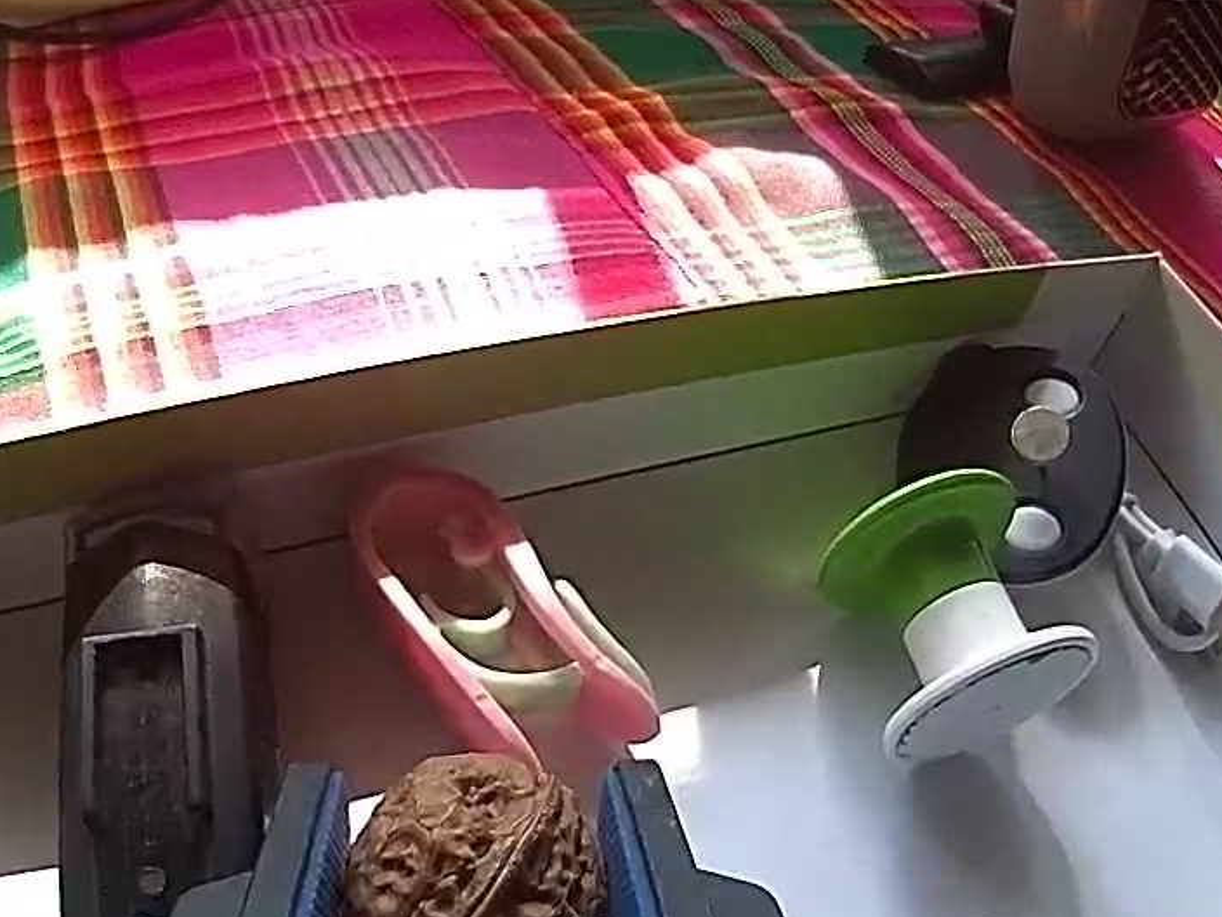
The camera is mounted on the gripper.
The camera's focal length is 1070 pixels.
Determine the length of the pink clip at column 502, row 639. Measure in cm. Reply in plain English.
Physically, the pink clip at column 502, row 639 is about 4.0 centimeters in length.
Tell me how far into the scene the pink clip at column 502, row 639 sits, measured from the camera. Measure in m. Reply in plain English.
Relative to the camera, the pink clip at column 502, row 639 sits at a depth of 0.141 meters.
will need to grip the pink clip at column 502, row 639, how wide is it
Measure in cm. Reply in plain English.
The breadth of the pink clip at column 502, row 639 is about 2.1 centimeters.
